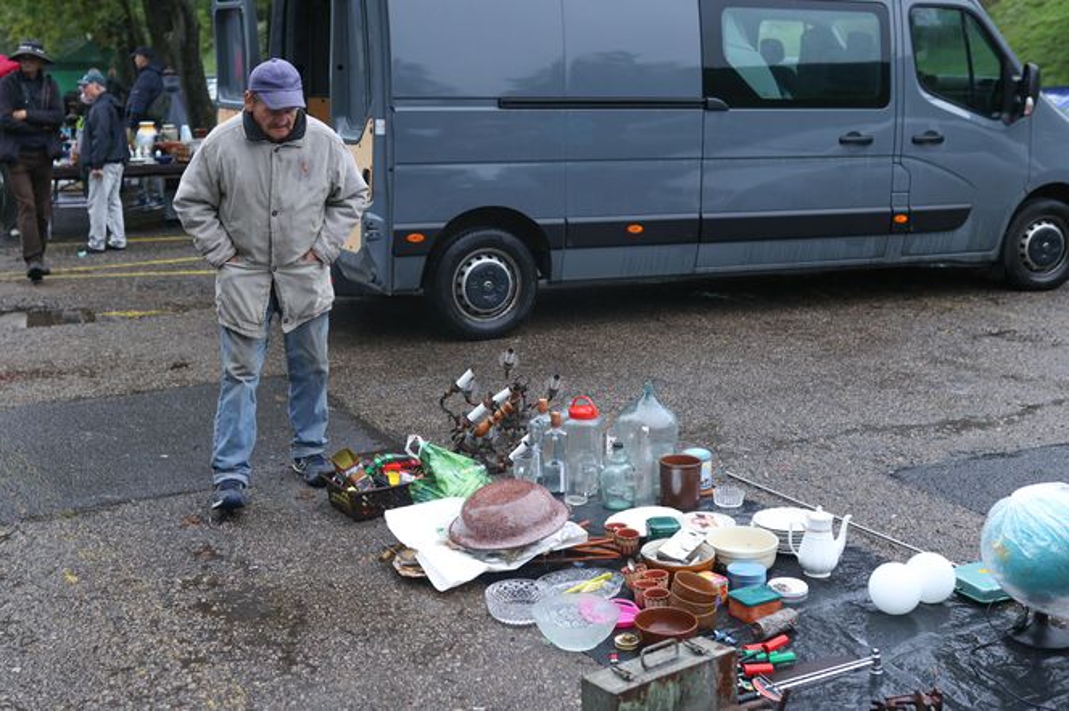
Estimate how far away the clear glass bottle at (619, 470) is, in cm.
539.8
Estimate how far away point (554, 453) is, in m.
5.664
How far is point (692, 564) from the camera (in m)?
4.645
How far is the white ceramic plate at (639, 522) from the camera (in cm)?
517.6
